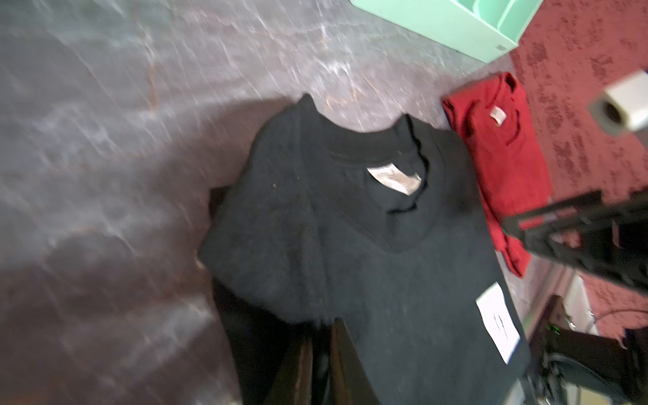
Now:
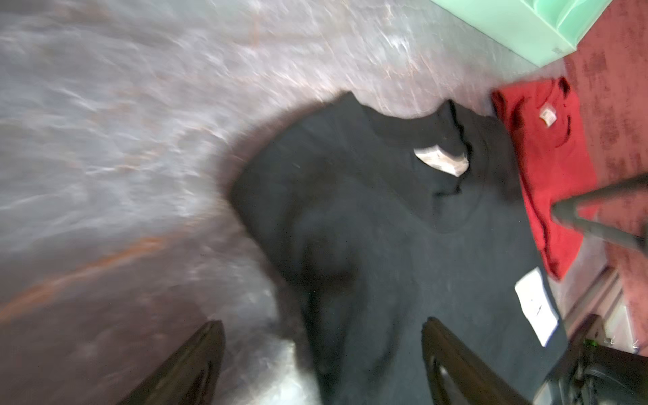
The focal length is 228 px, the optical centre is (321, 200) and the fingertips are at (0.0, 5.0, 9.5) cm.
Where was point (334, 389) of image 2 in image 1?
out of view
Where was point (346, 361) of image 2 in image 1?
out of view
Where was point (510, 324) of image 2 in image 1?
[471, 343]
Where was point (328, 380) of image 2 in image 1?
out of view
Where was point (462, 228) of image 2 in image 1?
[420, 246]
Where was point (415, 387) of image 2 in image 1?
out of view
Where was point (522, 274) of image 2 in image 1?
[484, 288]
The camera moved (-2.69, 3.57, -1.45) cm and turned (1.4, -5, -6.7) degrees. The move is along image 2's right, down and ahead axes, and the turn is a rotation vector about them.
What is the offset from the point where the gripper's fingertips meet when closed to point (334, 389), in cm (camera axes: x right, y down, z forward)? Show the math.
Match in image 1: out of view, so can't triangulate
Depth by eye ≈ 12.0 cm
Right of the camera ≈ 0.7 cm
Down from the camera ≈ 9.4 cm
Offset = (right, down, depth) - fingertips = (0.7, 9.4, 12.0) - (0.0, 5.0, 9.5) = (0.7, 4.4, 2.5) cm
Is that point where the fingertips would close? no
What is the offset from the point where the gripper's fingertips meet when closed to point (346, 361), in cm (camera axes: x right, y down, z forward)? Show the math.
Match in image 1: out of view, so can't triangulate
Depth by eye ≈ 12.2 cm
Right of the camera ≈ 1.3 cm
Down from the camera ≈ 8.1 cm
Offset = (right, down, depth) - fingertips = (1.3, 8.1, 12.2) - (0.0, 5.0, 9.5) = (1.3, 3.1, 2.7) cm
Is that point where the fingertips would close? no
